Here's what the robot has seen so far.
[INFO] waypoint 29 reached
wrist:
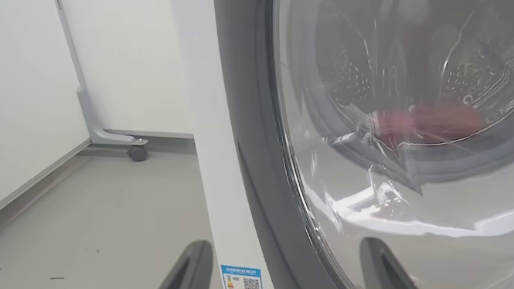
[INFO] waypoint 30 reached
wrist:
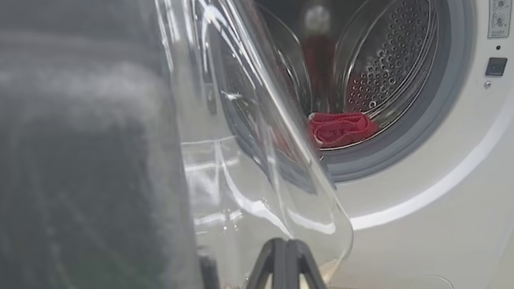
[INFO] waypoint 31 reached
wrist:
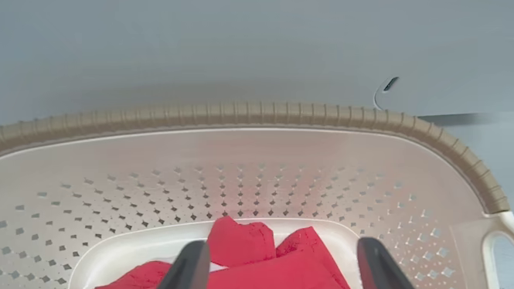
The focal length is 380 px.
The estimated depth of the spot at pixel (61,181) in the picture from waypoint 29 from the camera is 44.5 in.
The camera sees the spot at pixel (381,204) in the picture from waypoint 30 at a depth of 20.3 in.
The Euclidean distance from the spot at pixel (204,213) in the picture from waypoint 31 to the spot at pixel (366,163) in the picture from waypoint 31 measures 4.6 in.
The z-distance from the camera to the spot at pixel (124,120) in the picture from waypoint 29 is 46.3 in.
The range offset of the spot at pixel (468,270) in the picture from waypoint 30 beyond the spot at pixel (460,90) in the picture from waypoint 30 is 3.7 in.
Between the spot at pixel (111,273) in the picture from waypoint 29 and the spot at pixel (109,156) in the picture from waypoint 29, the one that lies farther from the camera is the spot at pixel (109,156) in the picture from waypoint 29.
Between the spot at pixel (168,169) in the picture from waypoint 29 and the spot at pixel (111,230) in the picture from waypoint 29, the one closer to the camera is the spot at pixel (111,230) in the picture from waypoint 29.
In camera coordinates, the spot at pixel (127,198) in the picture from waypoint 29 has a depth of 40.0 in.
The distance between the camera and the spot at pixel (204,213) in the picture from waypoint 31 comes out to 10.2 in.
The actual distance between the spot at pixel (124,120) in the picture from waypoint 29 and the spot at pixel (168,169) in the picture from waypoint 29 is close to 8.1 in.
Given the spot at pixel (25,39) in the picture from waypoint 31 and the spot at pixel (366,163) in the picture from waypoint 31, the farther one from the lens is the spot at pixel (366,163) in the picture from waypoint 31.
